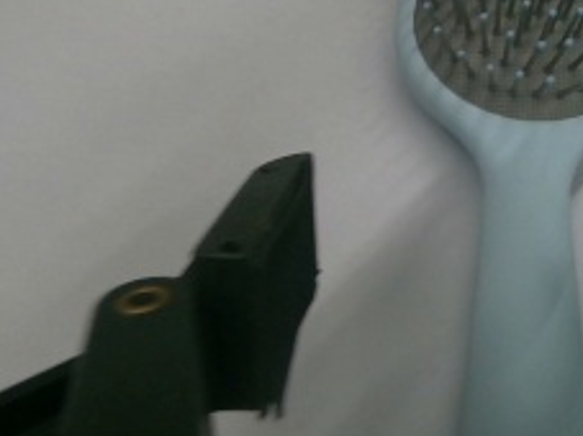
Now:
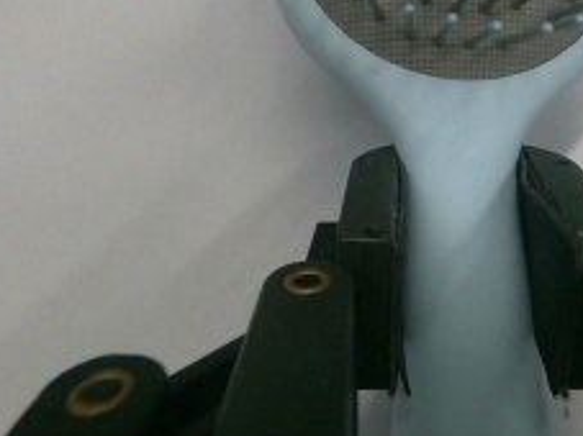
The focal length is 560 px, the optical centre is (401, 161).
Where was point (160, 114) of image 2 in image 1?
[303, 52]
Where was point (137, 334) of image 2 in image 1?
hidden
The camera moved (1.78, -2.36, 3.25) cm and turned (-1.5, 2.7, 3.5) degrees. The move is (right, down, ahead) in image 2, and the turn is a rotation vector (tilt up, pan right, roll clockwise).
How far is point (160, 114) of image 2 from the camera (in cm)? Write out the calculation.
Match in image 1: (303, 52)
Lens distortion: small
With the camera's turn undone = (303, 52) rotated by (1.5, -2.7, -3.5) degrees = (268, 43)
Parallax in x = 268 - 160 = 108 px
Pixels from centre = 268 - 401 = -133 px
Depth = (focal length · move right - pixels from centre · move ahead) / parallax = (560 · 1.78 - (-133) · 3.25) / 108 = (996.8 - (-432.25)) / 108 = 1429.05 / 108 = 13.2 cm
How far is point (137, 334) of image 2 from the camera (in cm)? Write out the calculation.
Match in image 1: hidden, so can't triangulate
Depth by eye ≈ 11.3 cm
